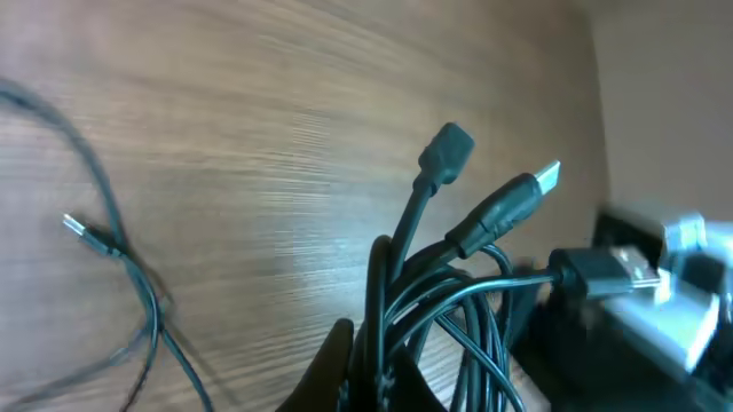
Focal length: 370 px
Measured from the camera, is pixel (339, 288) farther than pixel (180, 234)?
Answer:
yep
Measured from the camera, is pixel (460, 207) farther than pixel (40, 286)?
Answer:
yep
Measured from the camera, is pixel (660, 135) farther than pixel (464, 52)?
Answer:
yep
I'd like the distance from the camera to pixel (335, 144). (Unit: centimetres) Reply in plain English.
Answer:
Roughly 33.2 cm.
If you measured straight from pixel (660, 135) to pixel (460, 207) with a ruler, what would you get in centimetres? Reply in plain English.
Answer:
Around 55.9 cm, point to point.
